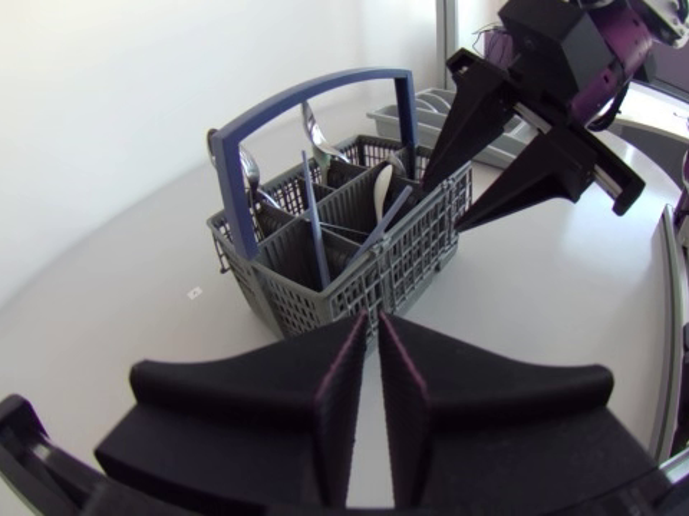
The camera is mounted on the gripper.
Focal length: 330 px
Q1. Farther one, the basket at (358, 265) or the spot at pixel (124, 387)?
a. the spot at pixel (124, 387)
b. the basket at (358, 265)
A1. a

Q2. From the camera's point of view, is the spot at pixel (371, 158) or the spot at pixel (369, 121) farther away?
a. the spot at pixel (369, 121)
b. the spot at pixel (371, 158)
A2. a

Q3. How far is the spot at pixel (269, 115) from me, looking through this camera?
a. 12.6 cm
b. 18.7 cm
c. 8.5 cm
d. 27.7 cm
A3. b

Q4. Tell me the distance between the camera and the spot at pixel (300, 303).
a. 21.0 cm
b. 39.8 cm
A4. a

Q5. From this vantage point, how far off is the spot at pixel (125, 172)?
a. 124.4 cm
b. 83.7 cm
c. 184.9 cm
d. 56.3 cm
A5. d

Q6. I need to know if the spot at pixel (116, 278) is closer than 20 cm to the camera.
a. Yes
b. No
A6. b

